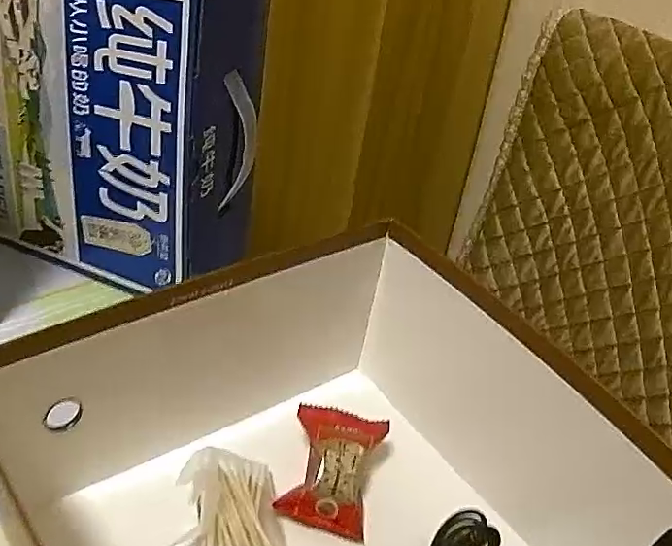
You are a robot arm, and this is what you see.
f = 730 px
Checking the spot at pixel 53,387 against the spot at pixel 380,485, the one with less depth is the spot at pixel 53,387.
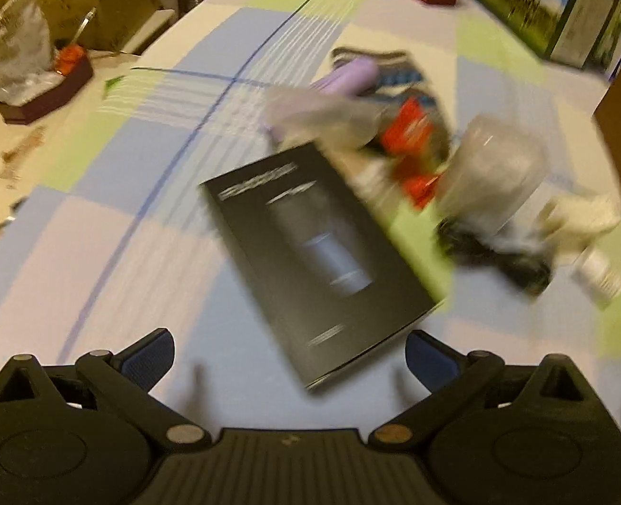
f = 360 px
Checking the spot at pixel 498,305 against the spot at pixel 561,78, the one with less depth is the spot at pixel 498,305.
